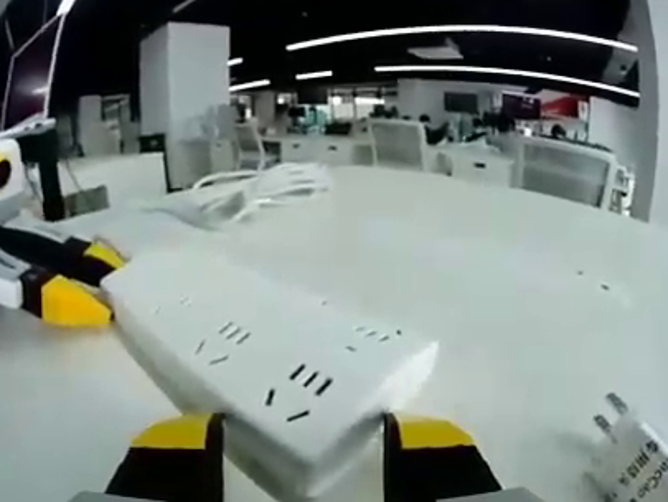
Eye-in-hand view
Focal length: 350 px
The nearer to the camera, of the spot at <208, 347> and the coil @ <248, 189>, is the spot at <208, 347>.
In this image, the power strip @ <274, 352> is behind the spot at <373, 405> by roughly 2.4 centimeters.
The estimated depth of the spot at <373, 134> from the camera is 233.6 centimeters.
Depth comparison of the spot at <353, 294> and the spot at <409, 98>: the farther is the spot at <409, 98>.
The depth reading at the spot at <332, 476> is 10.8 centimeters.
